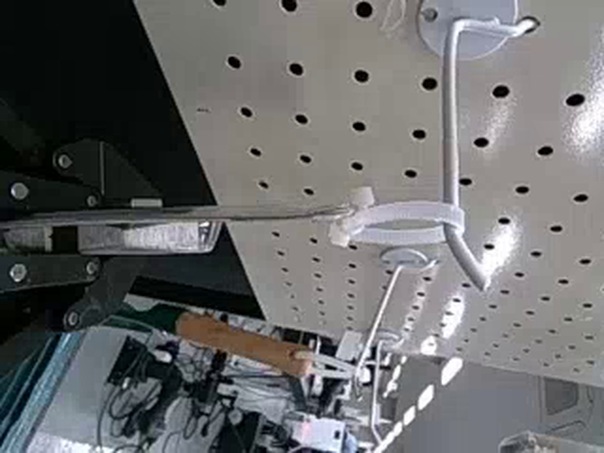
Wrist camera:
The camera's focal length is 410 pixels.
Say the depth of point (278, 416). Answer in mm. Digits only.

3921

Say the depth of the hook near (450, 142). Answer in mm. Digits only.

110

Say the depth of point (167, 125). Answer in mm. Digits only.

278

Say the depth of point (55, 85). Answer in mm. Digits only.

273

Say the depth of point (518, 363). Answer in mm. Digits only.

411

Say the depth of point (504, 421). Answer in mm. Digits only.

3390

